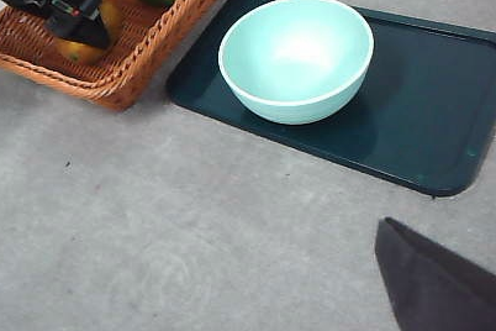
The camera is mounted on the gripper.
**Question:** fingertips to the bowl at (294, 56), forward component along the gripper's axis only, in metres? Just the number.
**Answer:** 0.369

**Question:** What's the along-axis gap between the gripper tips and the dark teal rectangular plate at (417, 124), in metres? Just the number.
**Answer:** 0.291

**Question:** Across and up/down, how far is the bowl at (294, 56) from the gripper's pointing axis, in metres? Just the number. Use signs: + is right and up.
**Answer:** [0.108, -0.067]

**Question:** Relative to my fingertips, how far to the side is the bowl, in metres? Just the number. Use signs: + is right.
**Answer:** 0.108

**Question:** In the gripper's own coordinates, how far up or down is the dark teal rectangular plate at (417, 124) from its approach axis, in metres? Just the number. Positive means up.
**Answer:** -0.099

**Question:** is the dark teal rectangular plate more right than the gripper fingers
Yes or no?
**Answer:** Yes

